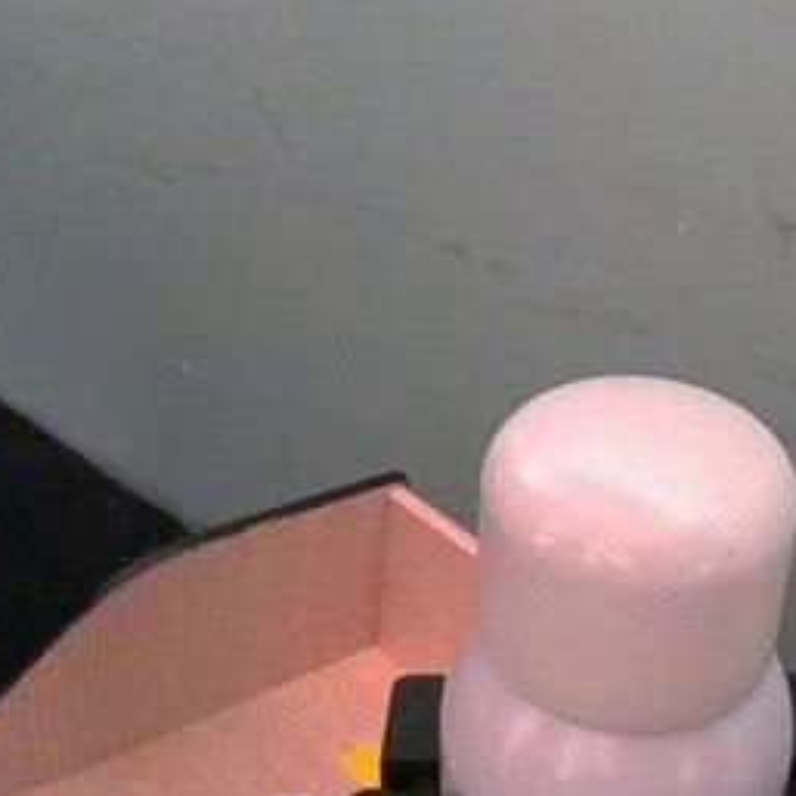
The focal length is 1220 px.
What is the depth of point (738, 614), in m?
0.12
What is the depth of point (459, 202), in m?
0.41
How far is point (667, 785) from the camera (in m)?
0.13
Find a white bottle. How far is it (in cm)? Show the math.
Position in the image: (621, 729)
Opposite edges: (451, 680), (786, 689)
Span in pixels = √((786 − 451)² + (689 − 680)²) = 335 px
Real span ≈ 3.8 cm
Distance = focal length × real span ÷ span in pixels = 1220 × 3.8 ÷ 335 = 13.8 cm
